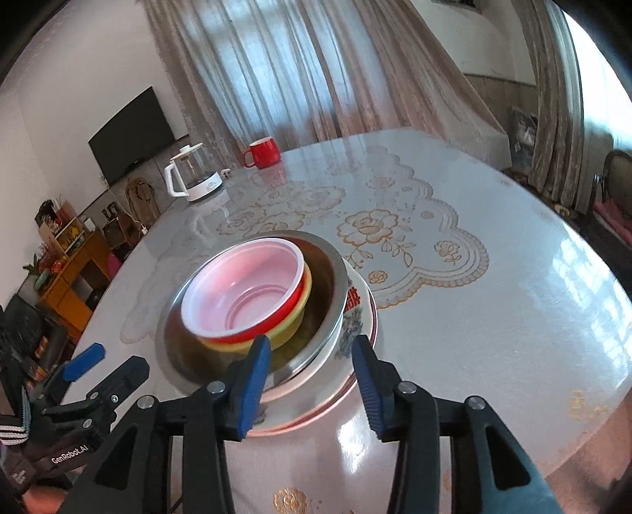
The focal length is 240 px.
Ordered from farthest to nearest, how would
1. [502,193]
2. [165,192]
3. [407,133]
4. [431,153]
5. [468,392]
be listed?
[165,192] > [407,133] > [431,153] > [502,193] > [468,392]

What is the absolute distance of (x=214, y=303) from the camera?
0.223m

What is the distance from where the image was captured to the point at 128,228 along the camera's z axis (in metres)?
2.051

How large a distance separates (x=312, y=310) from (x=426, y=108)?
1.781 m

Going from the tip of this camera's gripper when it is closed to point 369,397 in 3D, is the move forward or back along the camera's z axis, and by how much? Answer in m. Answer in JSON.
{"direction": "back", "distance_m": 0.048}

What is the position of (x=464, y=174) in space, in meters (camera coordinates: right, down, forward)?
(0.310, -0.205, 0.386)

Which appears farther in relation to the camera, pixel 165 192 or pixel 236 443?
pixel 165 192

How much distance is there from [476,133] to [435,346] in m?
1.897

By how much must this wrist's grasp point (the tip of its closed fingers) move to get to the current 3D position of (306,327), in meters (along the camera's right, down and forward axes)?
(-0.004, 0.003, 0.052)

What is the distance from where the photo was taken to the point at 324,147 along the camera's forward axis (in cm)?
71.7

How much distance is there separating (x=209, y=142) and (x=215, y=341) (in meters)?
2.032

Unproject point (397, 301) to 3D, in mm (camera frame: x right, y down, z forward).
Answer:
(87, 25, 233)

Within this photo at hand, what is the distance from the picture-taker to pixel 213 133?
5.293 feet

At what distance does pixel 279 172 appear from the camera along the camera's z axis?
644 millimetres

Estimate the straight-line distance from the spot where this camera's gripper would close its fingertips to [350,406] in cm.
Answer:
8.6

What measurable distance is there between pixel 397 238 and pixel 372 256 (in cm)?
4.7

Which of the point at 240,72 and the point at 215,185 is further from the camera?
the point at 240,72

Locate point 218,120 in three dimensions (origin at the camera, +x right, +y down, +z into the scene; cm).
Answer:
(-73.7, -124.1, 155.1)

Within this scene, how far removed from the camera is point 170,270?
418 mm

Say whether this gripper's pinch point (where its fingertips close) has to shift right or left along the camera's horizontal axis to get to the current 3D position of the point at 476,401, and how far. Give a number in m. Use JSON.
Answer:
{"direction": "right", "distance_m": 0.057}

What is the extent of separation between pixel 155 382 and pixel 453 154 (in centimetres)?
72.7

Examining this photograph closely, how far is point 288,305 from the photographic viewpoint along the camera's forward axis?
172 mm

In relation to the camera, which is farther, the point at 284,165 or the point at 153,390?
the point at 284,165

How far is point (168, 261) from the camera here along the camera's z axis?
1.477ft

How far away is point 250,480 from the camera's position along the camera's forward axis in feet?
0.459

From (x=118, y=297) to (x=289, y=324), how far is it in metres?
0.493

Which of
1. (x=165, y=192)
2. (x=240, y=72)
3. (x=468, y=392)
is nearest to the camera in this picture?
(x=468, y=392)
